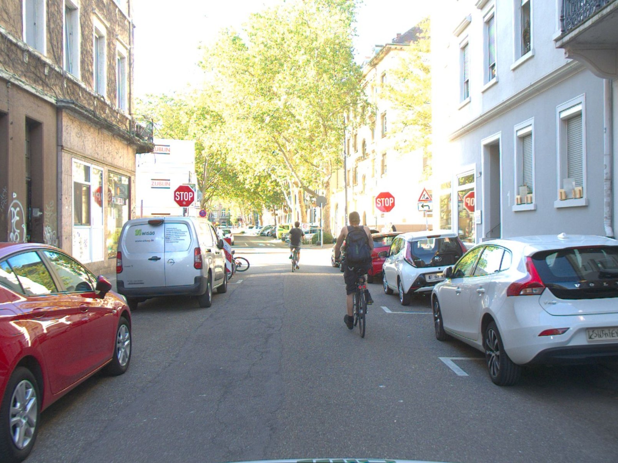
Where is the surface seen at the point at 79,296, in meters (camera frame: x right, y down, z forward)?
(-2.06, 0.56, 5.64)

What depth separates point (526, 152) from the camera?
52.3ft

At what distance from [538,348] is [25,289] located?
4444 mm

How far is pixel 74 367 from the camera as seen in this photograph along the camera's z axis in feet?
17.2

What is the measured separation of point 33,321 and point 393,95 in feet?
85.0

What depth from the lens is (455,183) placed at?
869 inches

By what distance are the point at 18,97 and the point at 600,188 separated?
40.4 ft

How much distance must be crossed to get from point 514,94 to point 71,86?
11.8 metres

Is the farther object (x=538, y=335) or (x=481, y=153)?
(x=481, y=153)

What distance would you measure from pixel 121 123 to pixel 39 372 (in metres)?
18.6

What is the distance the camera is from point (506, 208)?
1709 cm

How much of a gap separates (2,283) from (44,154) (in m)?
12.0

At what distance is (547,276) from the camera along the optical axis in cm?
585

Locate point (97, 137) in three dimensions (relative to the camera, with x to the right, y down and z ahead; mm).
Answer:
(-6428, -2717, 18948)

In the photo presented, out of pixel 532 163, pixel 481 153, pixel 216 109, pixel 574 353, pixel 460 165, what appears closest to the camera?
pixel 574 353

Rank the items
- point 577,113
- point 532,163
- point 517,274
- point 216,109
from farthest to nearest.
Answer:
point 216,109 > point 532,163 > point 577,113 > point 517,274

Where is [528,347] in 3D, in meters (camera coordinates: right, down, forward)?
(2.06, 1.04, 5.86)

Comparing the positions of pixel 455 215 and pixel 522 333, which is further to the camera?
pixel 455 215

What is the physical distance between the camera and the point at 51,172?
1576cm

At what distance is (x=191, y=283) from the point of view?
40.0ft

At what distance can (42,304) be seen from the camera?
4786mm

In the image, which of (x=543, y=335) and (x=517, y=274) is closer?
(x=543, y=335)

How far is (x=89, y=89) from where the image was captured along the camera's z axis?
18531 millimetres
